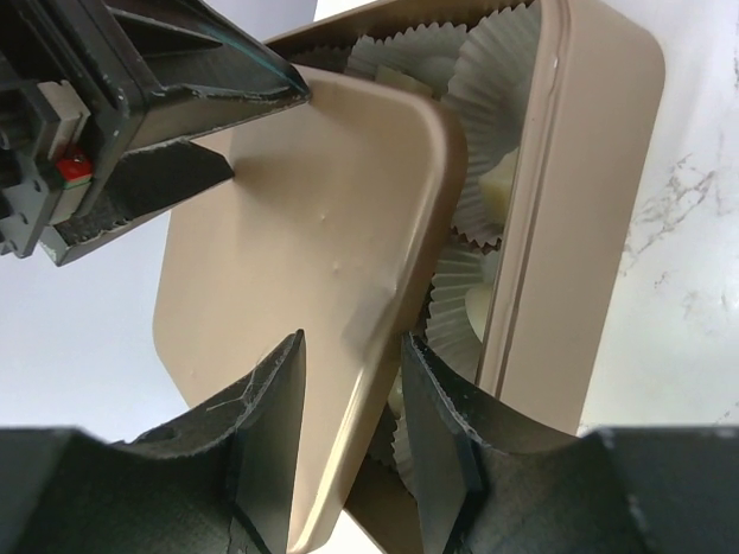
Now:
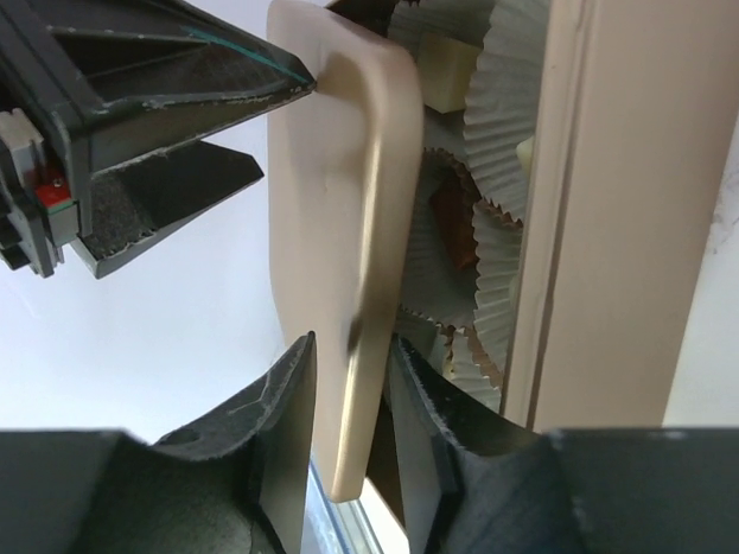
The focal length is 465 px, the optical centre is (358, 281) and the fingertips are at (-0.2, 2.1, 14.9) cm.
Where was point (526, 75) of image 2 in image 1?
[477, 117]
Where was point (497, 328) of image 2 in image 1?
[449, 335]
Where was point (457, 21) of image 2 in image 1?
[411, 62]
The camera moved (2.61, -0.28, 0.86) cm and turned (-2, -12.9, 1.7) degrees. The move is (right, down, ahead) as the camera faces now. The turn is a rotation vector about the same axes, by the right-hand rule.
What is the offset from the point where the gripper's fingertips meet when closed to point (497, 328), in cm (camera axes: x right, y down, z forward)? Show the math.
In image 1: (449, 335)
Lens distortion: small
Corrected for the turn = (449, 335) rotated by (2, 12.9, -1.7) degrees = (566, 317)
Parallax in x = 566 - 497 = 69 px
Pixels from centre = 566 - 358 = 208 px
Depth = (focal length · move right - pixels from centre · move ahead) / parallax = (465 · 2.61 - 208 · 0.86) / 69 = (1213.65 - 178.88) / 69 = 1034.77 / 69 = 15.0 cm
Right of the camera = (x - centre x) · depth / focal length = (497 - 358) · 15.0 / 465 = 4.5 cm
Down from the camera = (y - centre y) · depth / focal length = (328 - 281) · 15.0 / 465 = 1.5 cm
Offset = (right, down, depth) - fingertips = (4.5, 1.5, 15.0) - (-0.2, 2.1, 14.9) = (4.7, -0.6, 0.1) cm
Between the fingers? maybe
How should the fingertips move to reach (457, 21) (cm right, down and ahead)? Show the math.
In image 1: (411, 62)
Lens distortion: small
Corrected for the turn = (411, 62) rotated by (2, 12.9, -1.7) degrees = (516, 26)
Parallax in x = 516 - 457 = 59 px
Pixels from centre = 516 - 358 = 158 px
Depth = (focal length · move right - pixels from centre · move ahead) / parallax = (465 · 2.61 - 158 · 0.86) / 59 = (1213.65 - 135.88) / 59 = 1077.77 / 59 = 18.3 cm
Right of the camera = (x - centre x) · depth / focal length = (457 - 358) · 18.3 / 465 = 3.9 cm
Down from the camera = (y - centre y) · depth / focal length = (21 - 281) · 18.3 / 465 = -10.2 cm
Offset = (right, down, depth) - fingertips = (3.9, -10.2, 18.3) - (-0.2, 2.1, 14.9) = (4.1, -12.3, 3.4) cm
Between the fingers? no
